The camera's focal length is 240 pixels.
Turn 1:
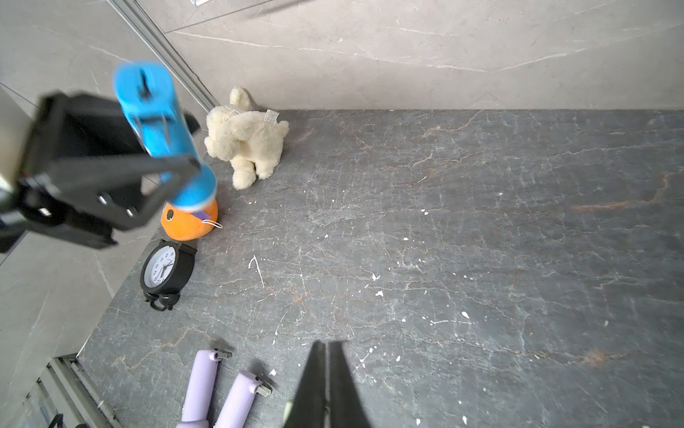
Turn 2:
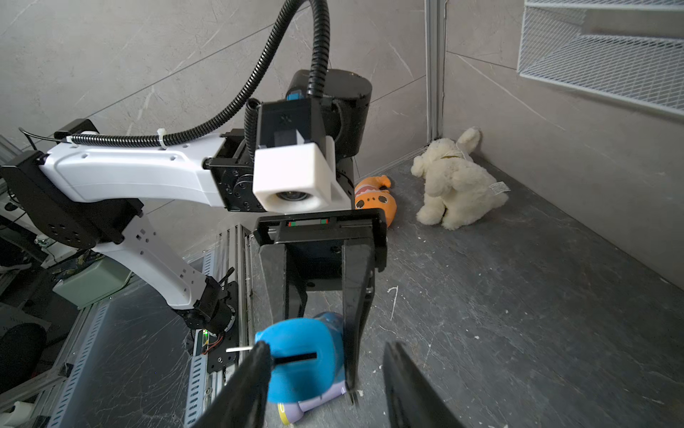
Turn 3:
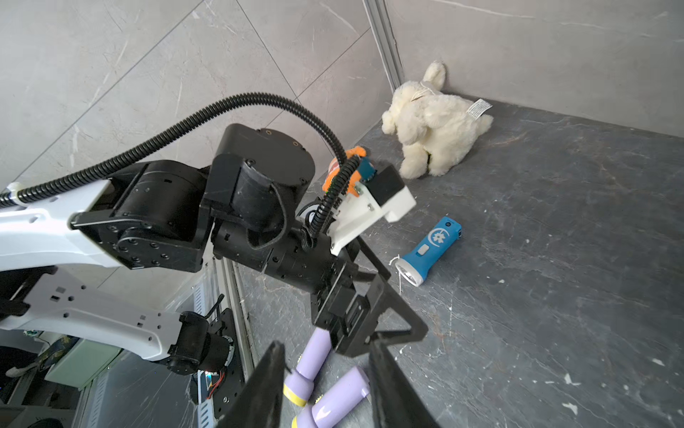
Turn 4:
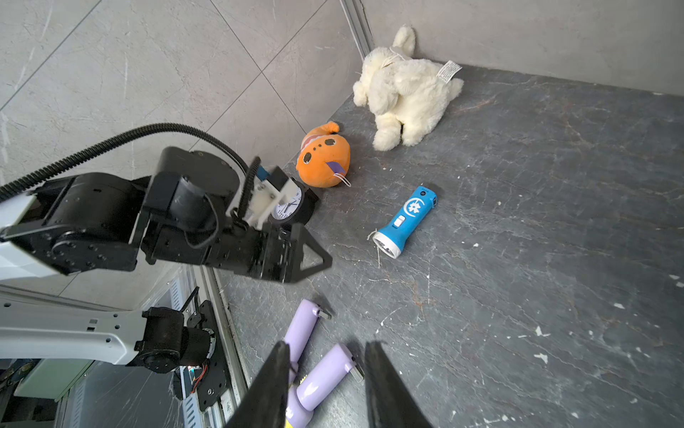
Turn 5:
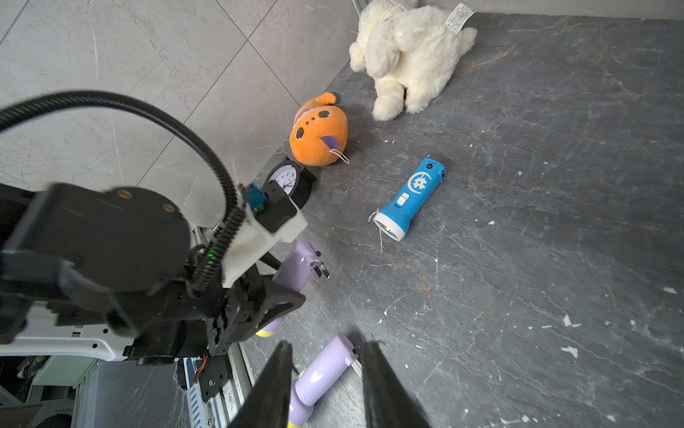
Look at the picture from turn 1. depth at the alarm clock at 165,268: 507mm
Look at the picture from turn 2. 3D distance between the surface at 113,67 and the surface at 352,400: 763mm
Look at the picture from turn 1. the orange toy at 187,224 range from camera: 478mm
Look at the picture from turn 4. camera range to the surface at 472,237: 342mm
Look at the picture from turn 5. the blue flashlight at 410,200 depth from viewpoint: 326mm
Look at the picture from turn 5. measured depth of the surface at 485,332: 256mm
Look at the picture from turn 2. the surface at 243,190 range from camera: 229mm
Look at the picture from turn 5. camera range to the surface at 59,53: 407mm
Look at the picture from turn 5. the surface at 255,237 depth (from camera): 201mm
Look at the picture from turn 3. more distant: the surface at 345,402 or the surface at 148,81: the surface at 148,81
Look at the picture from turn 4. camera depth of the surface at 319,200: 534mm
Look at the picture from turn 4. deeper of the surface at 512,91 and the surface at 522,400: the surface at 512,91
